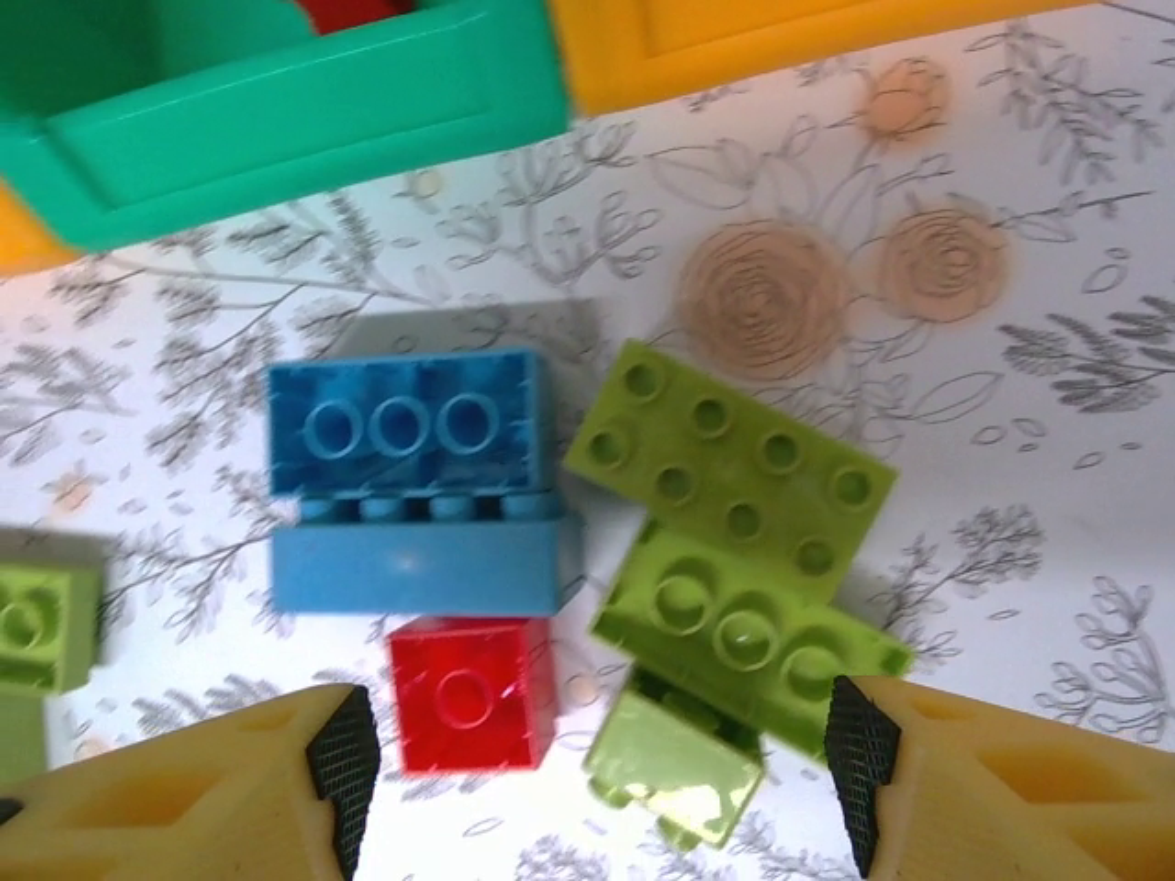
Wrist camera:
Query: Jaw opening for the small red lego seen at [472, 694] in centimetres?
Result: about 3.6 cm
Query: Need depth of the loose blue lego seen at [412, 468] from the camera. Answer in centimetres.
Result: about 16.3 cm
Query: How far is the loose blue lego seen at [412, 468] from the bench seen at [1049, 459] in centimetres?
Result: about 14.3 cm
